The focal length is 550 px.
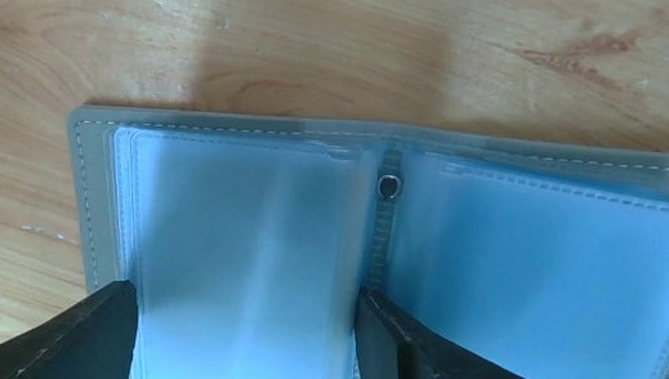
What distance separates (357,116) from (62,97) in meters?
0.07

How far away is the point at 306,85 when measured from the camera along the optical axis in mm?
134

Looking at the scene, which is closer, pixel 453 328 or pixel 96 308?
pixel 96 308

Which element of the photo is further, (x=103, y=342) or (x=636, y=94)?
(x=636, y=94)

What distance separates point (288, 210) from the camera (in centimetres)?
13.2

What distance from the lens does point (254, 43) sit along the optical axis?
5.11 inches

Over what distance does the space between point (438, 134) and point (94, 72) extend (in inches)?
3.34

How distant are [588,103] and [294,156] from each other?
0.224ft

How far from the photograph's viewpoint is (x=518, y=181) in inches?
5.06

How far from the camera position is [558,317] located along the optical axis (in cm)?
13.7

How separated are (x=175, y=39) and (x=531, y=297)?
0.10m

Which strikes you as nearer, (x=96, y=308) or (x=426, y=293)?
(x=96, y=308)

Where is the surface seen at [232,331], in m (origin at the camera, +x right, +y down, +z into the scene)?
(-0.027, 0.038, 0.143)

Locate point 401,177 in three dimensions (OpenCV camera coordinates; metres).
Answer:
(0.016, -0.003, 0.137)

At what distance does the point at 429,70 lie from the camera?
133 mm

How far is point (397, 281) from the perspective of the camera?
14.3cm

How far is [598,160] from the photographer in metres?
0.14

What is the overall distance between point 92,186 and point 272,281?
0.06 metres

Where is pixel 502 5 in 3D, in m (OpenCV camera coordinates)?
(0.036, -0.039, 0.128)

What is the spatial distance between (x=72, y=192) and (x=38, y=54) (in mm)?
37

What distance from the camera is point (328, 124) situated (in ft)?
0.45
